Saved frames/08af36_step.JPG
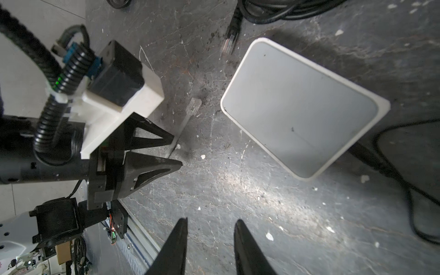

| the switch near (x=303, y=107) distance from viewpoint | 11 cm |
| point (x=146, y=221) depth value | 32 cm |
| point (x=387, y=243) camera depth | 11 cm |
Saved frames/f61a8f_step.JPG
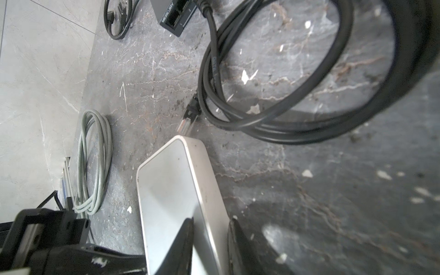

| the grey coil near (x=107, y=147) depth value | 27 cm |
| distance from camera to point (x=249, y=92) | 11 cm |
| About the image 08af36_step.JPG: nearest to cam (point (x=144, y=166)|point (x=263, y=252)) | point (x=263, y=252) |
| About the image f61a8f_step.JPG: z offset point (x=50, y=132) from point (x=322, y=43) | 46 cm |
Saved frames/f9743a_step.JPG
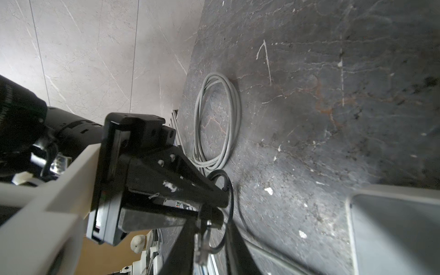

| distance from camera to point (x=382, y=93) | 11 cm |
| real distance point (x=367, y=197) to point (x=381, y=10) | 13 cm |
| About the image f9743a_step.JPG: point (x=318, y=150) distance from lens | 15 cm |
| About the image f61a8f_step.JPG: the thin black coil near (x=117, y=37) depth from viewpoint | 29 cm |
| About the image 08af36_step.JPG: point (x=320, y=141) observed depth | 11 cm |
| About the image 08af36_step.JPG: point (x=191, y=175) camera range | 22 cm |
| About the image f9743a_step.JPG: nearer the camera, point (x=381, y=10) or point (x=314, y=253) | point (x=381, y=10) |
